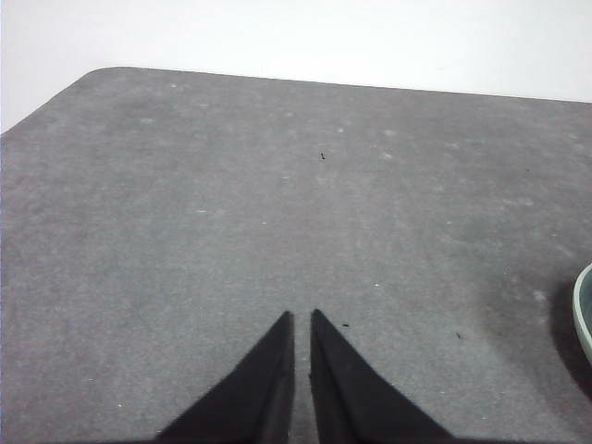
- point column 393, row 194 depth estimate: 41.4 centimeters.
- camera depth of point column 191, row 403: 21.7 centimeters.
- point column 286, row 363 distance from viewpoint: 9.8 centimeters.
